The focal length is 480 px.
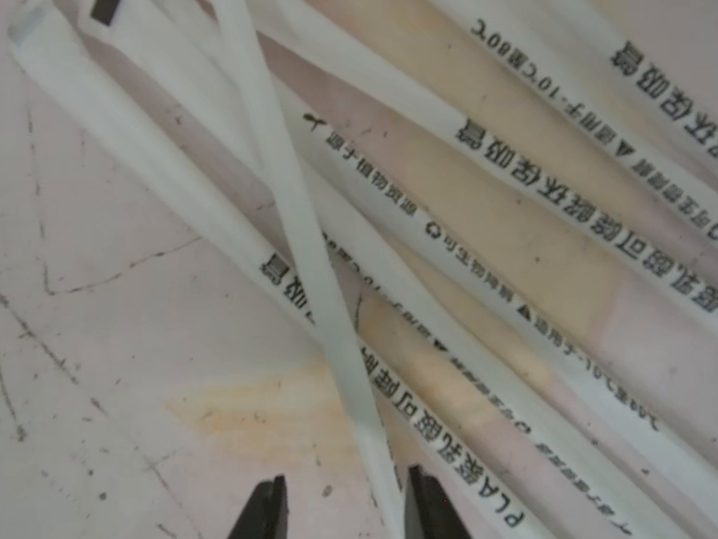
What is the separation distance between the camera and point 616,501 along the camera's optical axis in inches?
5.30

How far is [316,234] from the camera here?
4.64 inches

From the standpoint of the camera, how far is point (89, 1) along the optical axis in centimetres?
10.8

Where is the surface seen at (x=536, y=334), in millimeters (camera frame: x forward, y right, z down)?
(126, 45, 15)

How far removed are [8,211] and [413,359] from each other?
11.0 cm

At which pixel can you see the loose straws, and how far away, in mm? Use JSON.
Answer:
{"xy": [494, 154], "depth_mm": 118}

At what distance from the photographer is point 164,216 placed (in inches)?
4.70

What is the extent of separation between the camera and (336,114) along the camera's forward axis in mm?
115

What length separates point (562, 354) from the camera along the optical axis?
127mm

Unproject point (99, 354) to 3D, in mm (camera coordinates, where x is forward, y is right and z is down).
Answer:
(126, -69, 21)

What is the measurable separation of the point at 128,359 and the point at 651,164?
14.0 cm

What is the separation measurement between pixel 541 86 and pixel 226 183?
0.262ft

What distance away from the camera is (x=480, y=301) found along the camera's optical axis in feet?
0.410

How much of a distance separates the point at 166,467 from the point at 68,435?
2.7cm

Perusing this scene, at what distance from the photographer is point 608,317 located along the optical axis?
12.6cm
